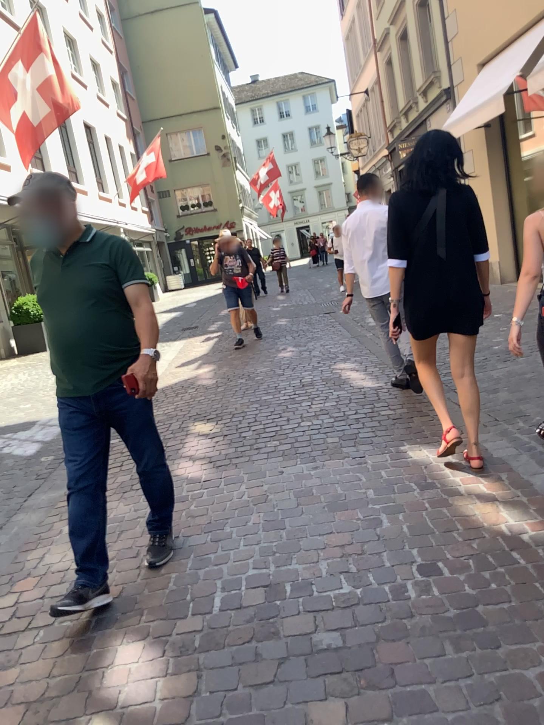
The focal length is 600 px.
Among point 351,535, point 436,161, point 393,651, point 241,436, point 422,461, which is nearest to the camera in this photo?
point 393,651

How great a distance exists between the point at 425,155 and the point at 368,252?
1.79 metres

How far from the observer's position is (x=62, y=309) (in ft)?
7.70

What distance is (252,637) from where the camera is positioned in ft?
6.69

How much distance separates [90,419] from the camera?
2.45m

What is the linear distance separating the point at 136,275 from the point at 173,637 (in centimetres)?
138

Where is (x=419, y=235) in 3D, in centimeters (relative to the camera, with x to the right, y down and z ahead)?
(72, -62, 296)

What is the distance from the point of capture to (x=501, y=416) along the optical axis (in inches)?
153

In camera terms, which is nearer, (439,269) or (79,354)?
(79,354)

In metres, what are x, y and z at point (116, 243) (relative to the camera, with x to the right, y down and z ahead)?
(-0.64, -0.47, 2.43)

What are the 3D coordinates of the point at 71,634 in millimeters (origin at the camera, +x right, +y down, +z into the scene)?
(-754, 1022, 2242)

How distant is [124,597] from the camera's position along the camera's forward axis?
7.92 ft

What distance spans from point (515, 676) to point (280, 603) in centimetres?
83

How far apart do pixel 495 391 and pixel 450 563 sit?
2.36 m

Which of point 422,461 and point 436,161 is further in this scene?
point 422,461

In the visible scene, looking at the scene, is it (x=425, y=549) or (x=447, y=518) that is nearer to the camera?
(x=425, y=549)

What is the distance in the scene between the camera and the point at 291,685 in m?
1.78

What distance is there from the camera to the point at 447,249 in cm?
294

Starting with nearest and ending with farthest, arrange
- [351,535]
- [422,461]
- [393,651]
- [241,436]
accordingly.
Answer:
[393,651] → [351,535] → [422,461] → [241,436]

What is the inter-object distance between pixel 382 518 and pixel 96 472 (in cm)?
128

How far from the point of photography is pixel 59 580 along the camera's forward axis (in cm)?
269

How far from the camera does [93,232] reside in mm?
2576

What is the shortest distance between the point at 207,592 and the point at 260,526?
0.54 metres
